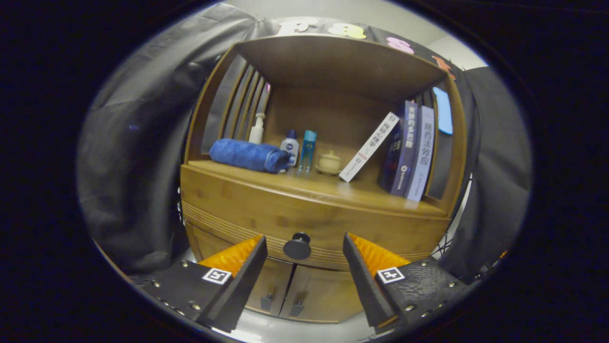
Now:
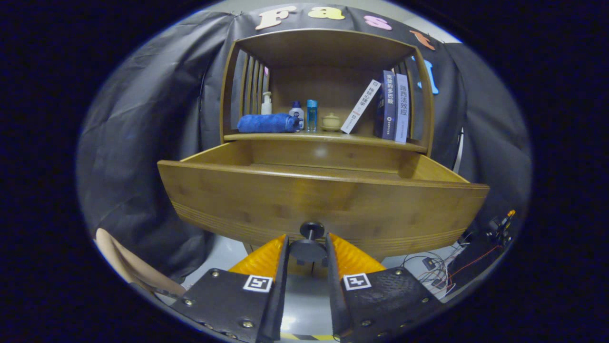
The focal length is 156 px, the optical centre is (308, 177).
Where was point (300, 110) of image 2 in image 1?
[295, 142]
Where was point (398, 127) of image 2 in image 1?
[414, 181]
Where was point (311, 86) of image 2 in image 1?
[314, 114]
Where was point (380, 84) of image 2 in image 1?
[399, 119]
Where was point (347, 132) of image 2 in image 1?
[346, 180]
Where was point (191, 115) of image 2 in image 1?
[181, 124]
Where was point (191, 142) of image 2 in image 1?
[174, 154]
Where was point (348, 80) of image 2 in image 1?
[360, 110]
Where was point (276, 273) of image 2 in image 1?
on the gripper
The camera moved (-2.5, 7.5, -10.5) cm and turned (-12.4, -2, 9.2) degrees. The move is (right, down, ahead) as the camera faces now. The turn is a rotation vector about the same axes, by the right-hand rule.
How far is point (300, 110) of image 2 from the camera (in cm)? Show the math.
In image 1: (295, 142)
Lens distortion: too large to triangulate
Depth: about 55.4 cm
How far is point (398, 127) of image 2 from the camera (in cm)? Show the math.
In image 1: (414, 181)
Lens distortion: too large to triangulate
Depth: about 36.7 cm
